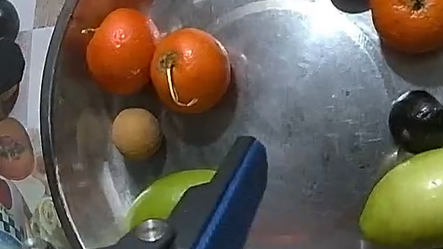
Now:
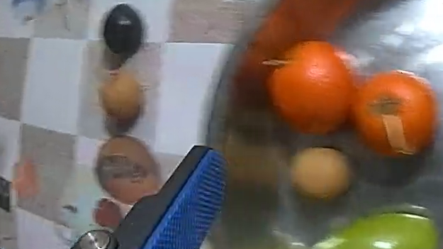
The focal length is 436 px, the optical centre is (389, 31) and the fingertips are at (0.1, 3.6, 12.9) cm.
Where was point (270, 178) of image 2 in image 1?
[102, 143]
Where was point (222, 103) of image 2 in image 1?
[51, 75]
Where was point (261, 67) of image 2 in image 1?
[81, 37]
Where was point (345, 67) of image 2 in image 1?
[149, 29]
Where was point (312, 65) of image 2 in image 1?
[115, 30]
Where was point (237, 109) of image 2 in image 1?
[65, 79]
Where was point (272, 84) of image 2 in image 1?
[87, 51]
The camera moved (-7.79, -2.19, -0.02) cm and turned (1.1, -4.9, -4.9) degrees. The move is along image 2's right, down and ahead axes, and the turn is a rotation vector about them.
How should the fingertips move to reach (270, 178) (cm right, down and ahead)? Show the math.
In image 1: (102, 143)
Lens distortion: too large to triangulate
Depth by eye ≈ 19.4 cm
Right of the camera ≈ -5.7 cm
Down from the camera ≈ 7.0 cm
From the fingertips = (right, down, depth) - fingertips = (-5.7, 7.0, 19.4) - (0.1, 3.6, 12.9) = (-5.8, 3.4, 6.5) cm
Would the fingertips close on that exact spot? no
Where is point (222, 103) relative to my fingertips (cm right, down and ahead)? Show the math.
In image 1: (51, 75)
Lens distortion: too large to triangulate
Depth by eye ≈ 18.0 cm
Right of the camera ≈ -7.3 cm
Down from the camera ≈ 3.2 cm
From the fingertips = (right, down, depth) - fingertips = (-7.3, 3.2, 18.0) - (0.1, 3.6, 12.9) = (-7.4, -0.4, 5.1) cm
Would the fingertips close on that exact spot? no
